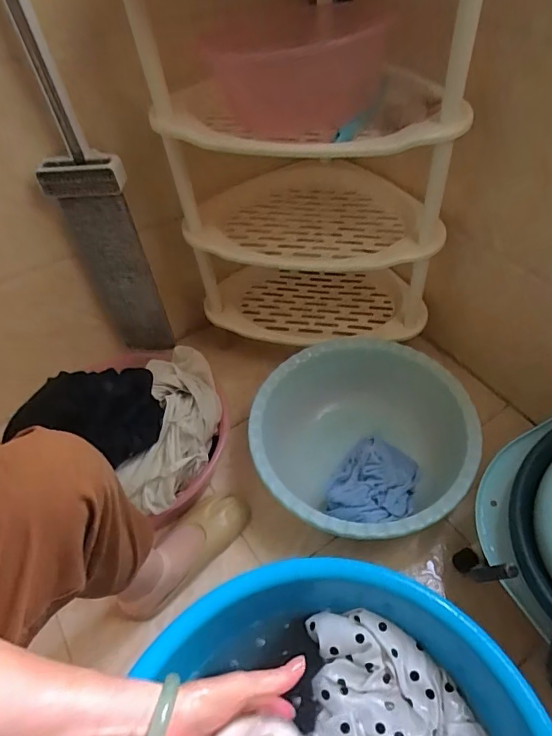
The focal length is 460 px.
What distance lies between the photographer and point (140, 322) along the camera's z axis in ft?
2.968

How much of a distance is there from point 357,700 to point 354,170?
897mm

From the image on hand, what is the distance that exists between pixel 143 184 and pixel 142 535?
0.565 metres

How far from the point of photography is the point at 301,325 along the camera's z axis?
986mm

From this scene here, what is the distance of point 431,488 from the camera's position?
0.821 meters

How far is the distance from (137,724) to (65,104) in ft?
2.404

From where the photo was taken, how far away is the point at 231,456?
888mm

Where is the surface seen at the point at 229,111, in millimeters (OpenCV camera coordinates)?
(-67, -384, 702)

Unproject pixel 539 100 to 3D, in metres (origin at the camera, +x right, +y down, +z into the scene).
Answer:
(0.362, -0.367, 0.612)

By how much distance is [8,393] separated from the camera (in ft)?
2.981

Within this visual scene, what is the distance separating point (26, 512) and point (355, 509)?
497mm

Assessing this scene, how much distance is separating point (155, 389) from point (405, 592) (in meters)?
0.454

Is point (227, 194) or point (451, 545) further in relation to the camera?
point (227, 194)

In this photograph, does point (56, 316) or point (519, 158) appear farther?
point (56, 316)

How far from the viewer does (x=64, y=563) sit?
0.359m

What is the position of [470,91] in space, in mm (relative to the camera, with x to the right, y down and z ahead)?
(273, -384, 628)

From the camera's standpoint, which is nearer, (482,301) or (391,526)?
(391,526)

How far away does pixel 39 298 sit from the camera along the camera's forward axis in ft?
2.783

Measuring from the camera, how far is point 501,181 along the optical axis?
72.0 cm

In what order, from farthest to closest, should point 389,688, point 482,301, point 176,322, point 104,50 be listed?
point 176,322 > point 482,301 > point 104,50 > point 389,688

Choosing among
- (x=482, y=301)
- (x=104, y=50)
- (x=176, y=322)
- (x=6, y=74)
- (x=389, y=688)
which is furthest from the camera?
(x=176, y=322)

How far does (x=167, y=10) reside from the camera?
0.624 meters

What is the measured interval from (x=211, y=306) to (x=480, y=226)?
546 mm
